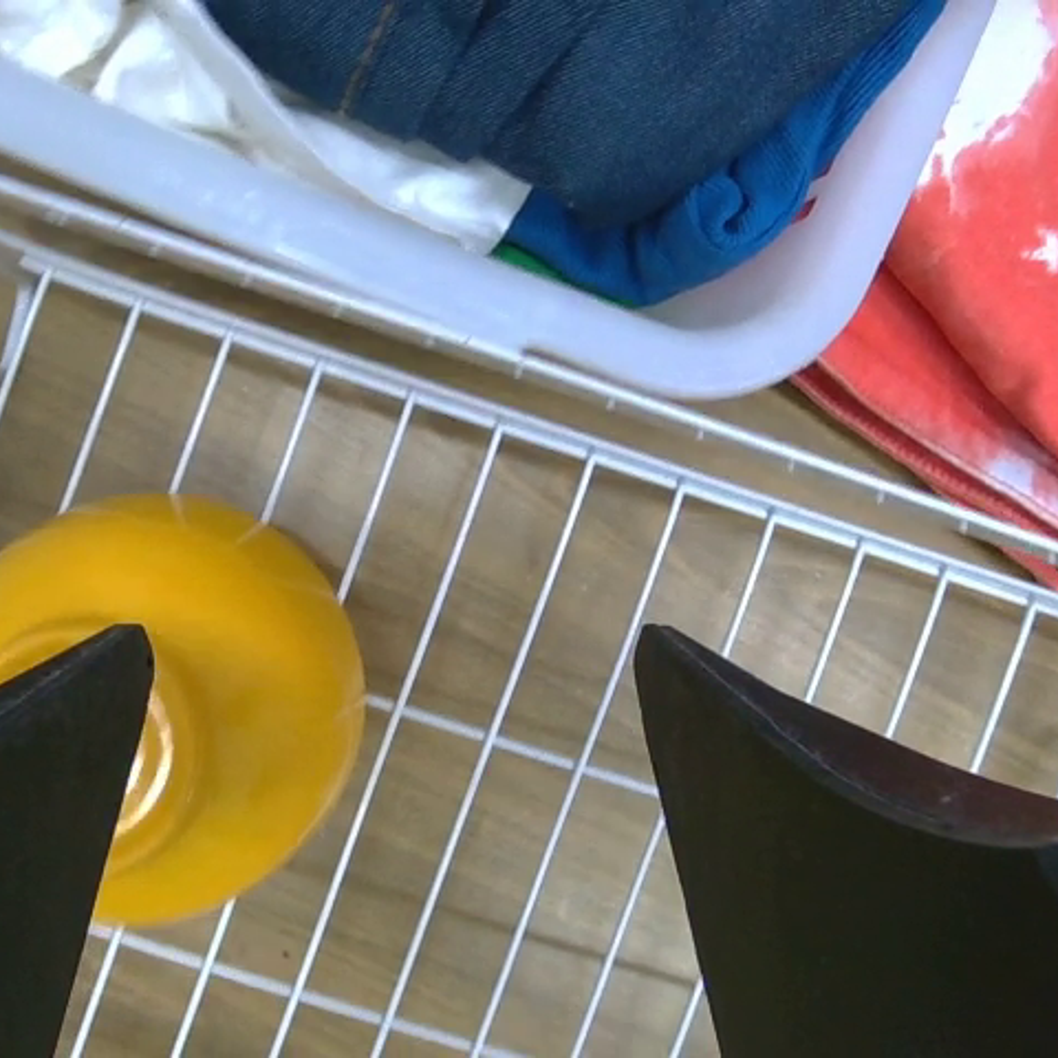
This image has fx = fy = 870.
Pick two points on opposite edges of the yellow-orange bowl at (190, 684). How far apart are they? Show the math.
Actual span ≈ 9.8 cm
Opposite edges: (25, 537), (299, 847)
Span in the image = √((299 − 25)² + (847 − 537)²) = 414 px
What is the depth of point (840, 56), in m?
0.17
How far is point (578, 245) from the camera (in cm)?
21.9
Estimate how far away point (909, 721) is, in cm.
28.7
